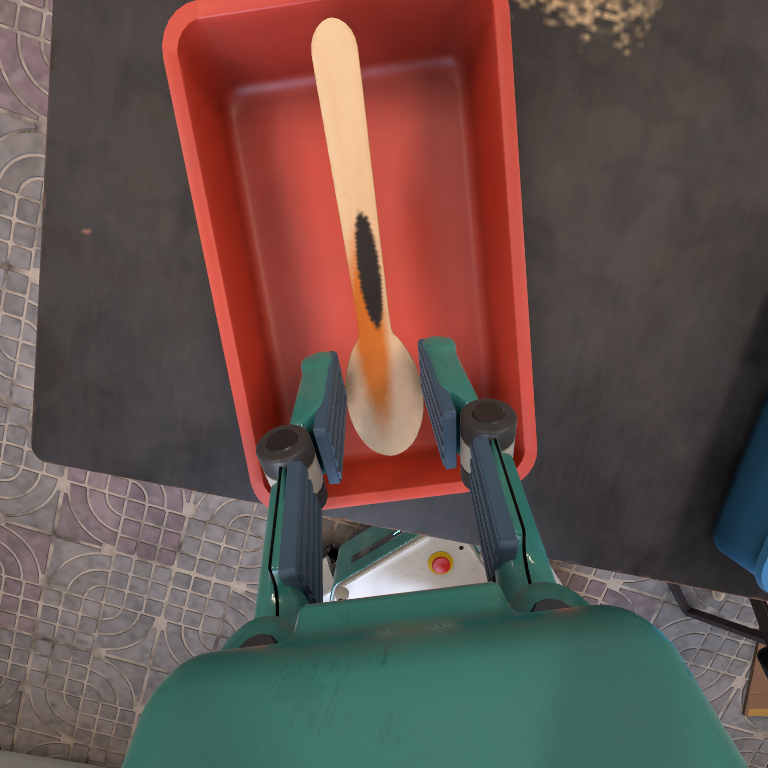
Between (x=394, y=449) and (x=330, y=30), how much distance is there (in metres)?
0.15

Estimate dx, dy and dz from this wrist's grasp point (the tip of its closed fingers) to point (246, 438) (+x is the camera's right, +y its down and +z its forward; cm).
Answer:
(-6.5, 2.2, 4.2)

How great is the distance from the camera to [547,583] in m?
0.07

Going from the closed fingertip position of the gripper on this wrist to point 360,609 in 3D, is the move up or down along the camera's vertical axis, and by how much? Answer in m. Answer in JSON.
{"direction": "down", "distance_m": 0.031}

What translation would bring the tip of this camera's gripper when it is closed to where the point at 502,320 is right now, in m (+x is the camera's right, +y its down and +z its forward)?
(0.059, -0.035, 0.050)

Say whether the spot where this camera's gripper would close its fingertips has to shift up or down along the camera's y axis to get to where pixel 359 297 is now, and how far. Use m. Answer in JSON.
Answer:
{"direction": "up", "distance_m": 0.037}

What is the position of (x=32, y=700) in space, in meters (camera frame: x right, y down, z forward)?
(-0.944, 0.850, 1.014)

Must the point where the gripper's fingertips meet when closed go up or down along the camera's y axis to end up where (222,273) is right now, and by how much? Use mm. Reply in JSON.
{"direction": "up", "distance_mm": 52}

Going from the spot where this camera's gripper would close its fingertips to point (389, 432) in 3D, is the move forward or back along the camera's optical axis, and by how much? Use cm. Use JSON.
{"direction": "forward", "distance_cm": 2.0}

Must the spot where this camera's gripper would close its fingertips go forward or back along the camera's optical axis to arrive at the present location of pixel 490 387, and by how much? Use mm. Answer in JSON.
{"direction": "forward", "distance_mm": 82}

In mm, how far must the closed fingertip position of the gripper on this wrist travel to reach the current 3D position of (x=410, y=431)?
27

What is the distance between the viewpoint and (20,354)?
85.1 cm

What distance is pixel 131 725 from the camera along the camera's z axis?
1.03m

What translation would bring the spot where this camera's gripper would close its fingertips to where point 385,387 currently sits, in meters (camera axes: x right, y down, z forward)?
(0.001, -0.002, 0.017)

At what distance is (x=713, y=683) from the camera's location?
1.01 meters

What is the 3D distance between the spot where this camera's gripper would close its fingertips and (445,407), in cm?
3.4

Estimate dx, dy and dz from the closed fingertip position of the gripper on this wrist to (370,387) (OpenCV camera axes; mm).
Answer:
(-5, -2, 17)

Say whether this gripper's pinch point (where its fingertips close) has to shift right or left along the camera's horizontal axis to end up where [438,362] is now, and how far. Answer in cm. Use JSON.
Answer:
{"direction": "right", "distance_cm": 1.8}
